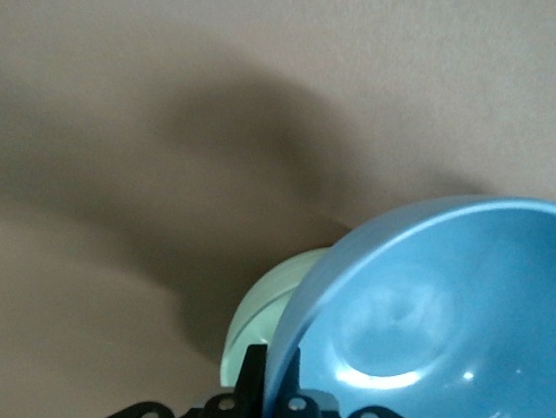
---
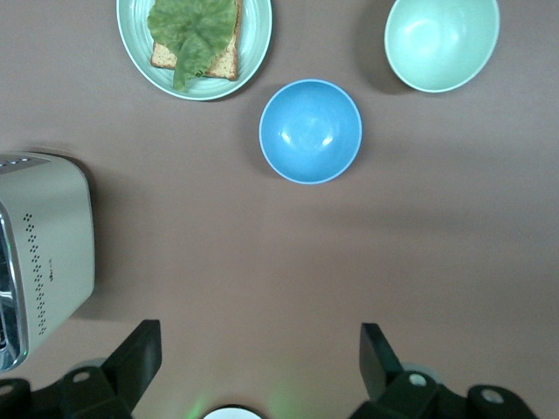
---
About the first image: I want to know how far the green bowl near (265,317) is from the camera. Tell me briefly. It's 21.2 cm away.
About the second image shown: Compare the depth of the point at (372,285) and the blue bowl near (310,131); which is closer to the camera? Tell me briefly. The blue bowl near (310,131).
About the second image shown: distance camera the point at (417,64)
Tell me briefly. Approximately 45.2 cm.
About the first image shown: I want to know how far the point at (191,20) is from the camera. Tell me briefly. Depth: 20.0 cm.
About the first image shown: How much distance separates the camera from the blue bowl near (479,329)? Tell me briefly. The camera is 17.9 cm from the blue bowl near (479,329).
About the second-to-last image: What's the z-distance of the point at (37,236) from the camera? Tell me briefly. Close to 23.8 cm.
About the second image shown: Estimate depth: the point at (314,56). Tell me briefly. Somewhere near 46.6 cm.
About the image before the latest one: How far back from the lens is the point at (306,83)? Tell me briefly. About 22.1 cm.
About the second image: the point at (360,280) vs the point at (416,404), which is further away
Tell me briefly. The point at (360,280) is further.
